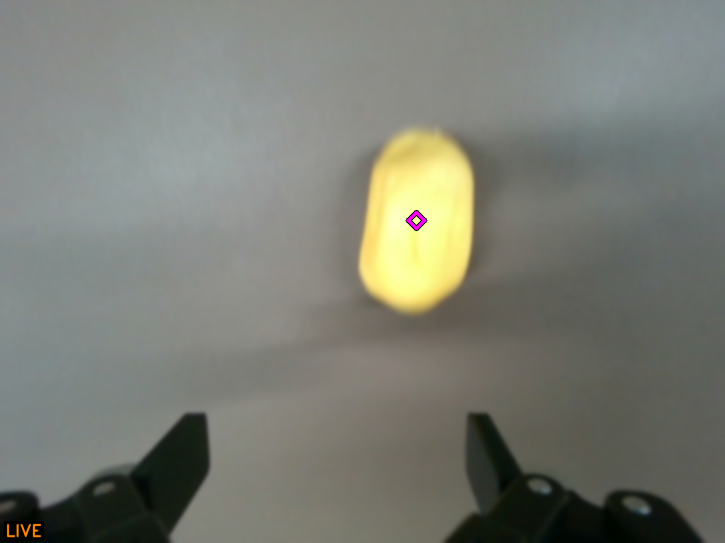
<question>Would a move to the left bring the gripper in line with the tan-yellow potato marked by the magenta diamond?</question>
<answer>No</answer>
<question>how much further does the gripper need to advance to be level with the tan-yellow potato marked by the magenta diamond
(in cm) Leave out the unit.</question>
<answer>6</answer>
